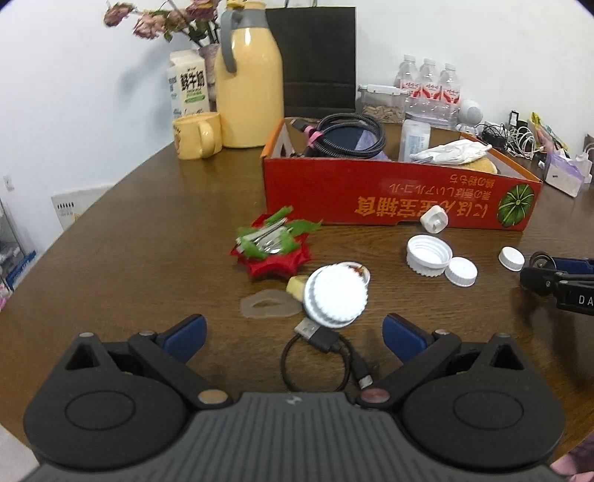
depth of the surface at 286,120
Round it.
16 inches
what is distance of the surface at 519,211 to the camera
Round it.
10 inches
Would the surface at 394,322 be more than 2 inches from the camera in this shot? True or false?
true
